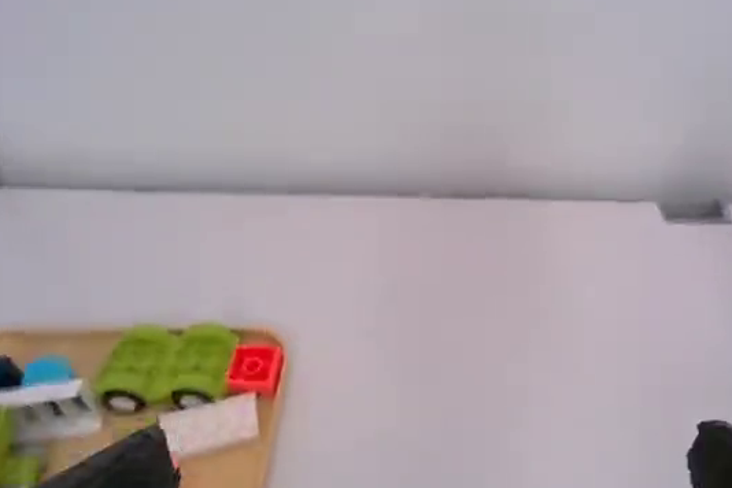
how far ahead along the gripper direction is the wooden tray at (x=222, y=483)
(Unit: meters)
0.176
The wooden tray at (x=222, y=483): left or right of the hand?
left
